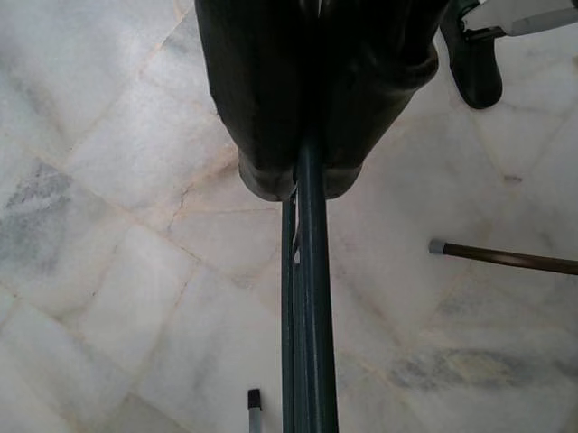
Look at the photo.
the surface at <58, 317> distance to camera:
66.9 centimetres
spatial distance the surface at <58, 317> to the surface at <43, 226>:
17.3 centimetres
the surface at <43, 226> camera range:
66.0 centimetres
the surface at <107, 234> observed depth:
65.5 centimetres
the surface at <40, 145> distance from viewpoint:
64.9 centimetres
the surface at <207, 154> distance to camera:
63.8 centimetres
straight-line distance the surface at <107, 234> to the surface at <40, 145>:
20.1 centimetres
